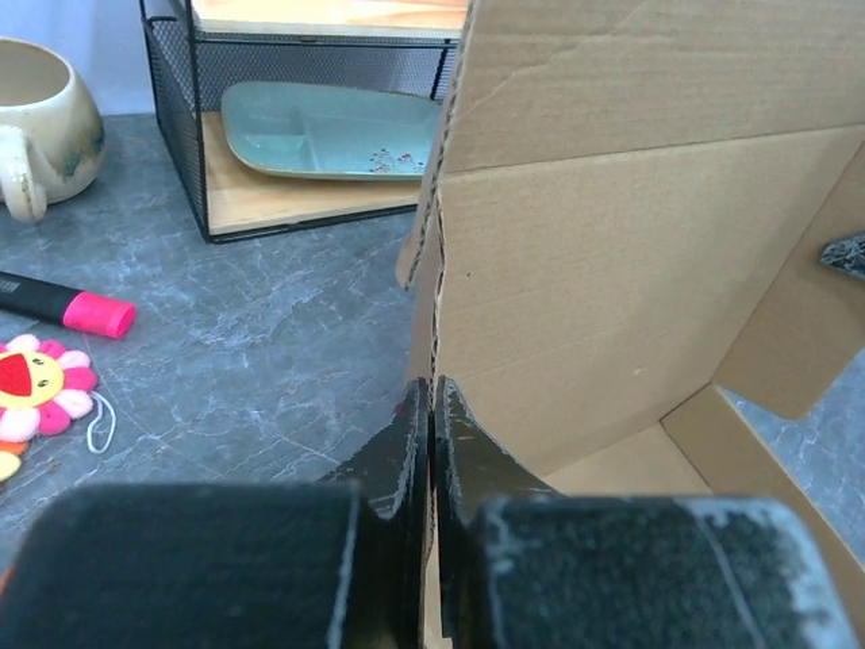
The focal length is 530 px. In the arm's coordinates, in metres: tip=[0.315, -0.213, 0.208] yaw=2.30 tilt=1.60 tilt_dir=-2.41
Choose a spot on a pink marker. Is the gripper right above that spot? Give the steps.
Pink marker: pixel (76, 310)
Spot straight below the gripper: (346, 587)
Gap right in the image ≈ -0.189 m
Gap up in the image ≈ 0.142 m
Image right, in the arm's axes = (cos(yaw), sin(yaw)) = (cos(2.30), sin(2.30)) = (-0.666, 0.746)
Image up, in the arm's axes = (-sin(yaw), cos(yaw)) = (-0.746, -0.666)
Move = gap right × image right + gap up × image up = -0.189 × (-0.666, 0.746) + 0.142 × (-0.746, -0.666) = (0.020, -0.236) m
Goal = tip + move = (0.315, -0.213) + (0.020, -0.236) = (0.335, -0.449) m
Length of the move = √(0.020² + (-0.236)²) = 0.237 m
Lined up (within 0.02 m)? 0.237 ≥ 0.02, so no
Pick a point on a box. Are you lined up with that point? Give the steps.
Box: pixel (646, 172)
Spot straight below the gripper: (346, 587)
Gap right in the image ≈ 0.068 m
Gap up in the image ≈ 0.080 m
Image right, in the arm's axes = (cos(yaw), sin(yaw)) = (cos(2.30), sin(2.30)) = (-0.666, 0.746)
Image up, in the arm's axes = (-sin(yaw), cos(yaw)) = (-0.746, -0.666)
Move = gap right × image right + gap up × image up = 0.068 × (-0.666, 0.746) + 0.080 × (-0.746, -0.666) = (-0.105, -0.003) m
Goal = tip + move = (0.315, -0.213) + (-0.105, -0.003) = (0.210, -0.216) m
Length of the move = √((-0.105)² + (-0.003)²) = 0.105 m
Lined up (within 0.02 m)? 0.105 ≥ 0.02, so no
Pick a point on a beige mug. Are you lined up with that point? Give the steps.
Beige mug: pixel (52, 131)
Spot straight below the gripper: (346, 587)
Gap right in the image ≈ -0.229 m
Gap up in the image ≈ 0.235 m
Image right, in the arm's axes = (cos(yaw), sin(yaw)) = (cos(2.30), sin(2.30)) = (-0.666, 0.746)
Image up, in the arm's axes = (-sin(yaw), cos(yaw)) = (-0.746, -0.666)
Move = gap right × image right + gap up × image up = -0.229 × (-0.666, 0.746) + 0.235 × (-0.746, -0.666) = (-0.023, -0.327) m
Goal = tip + move = (0.315, -0.213) + (-0.023, -0.327) = (0.292, -0.540) m
Length of the move = √((-0.023)² + (-0.327)²) = 0.328 m
Lined up (within 0.02 m)? 0.328 ≥ 0.02, so no
